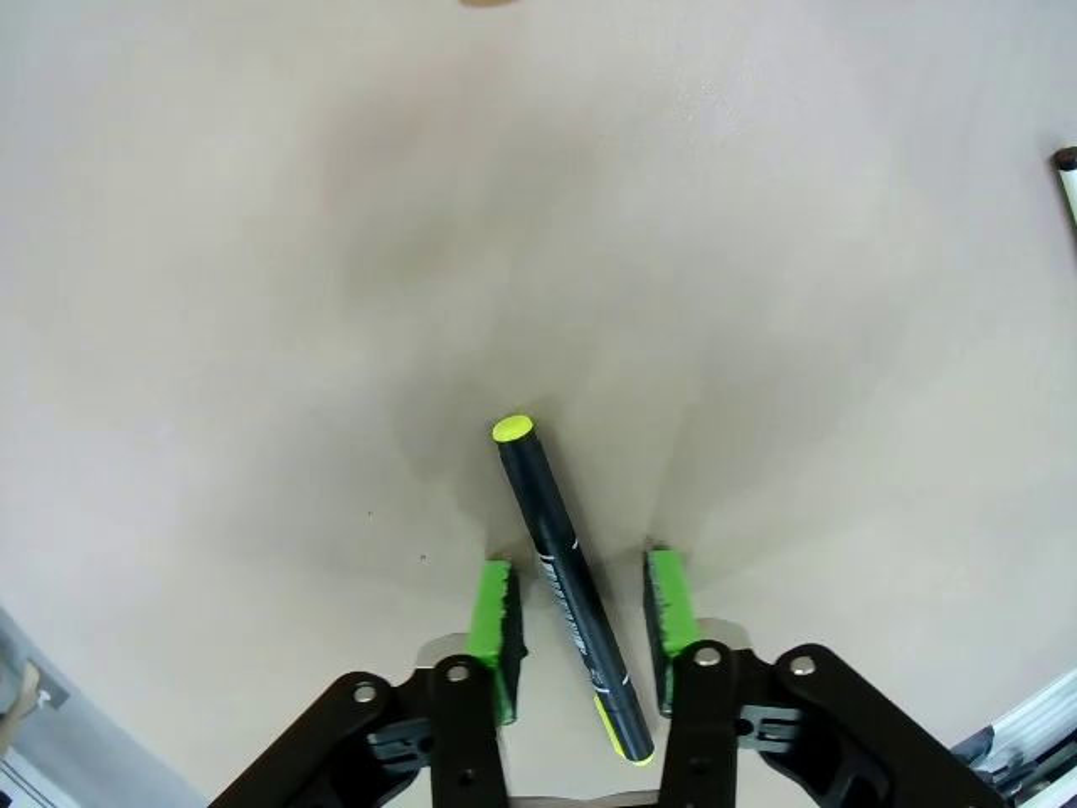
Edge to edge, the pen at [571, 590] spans 11 millimetres.
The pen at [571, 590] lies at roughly 149 millimetres from the camera.
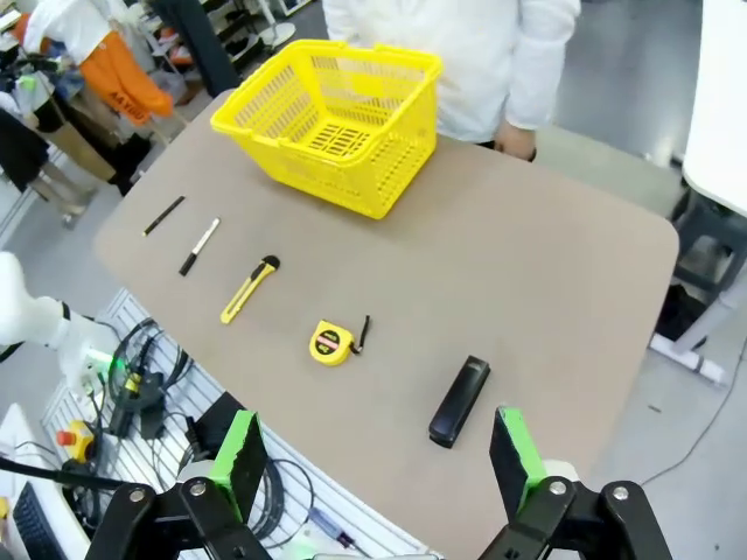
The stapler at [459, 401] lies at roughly 495 millimetres from the camera.
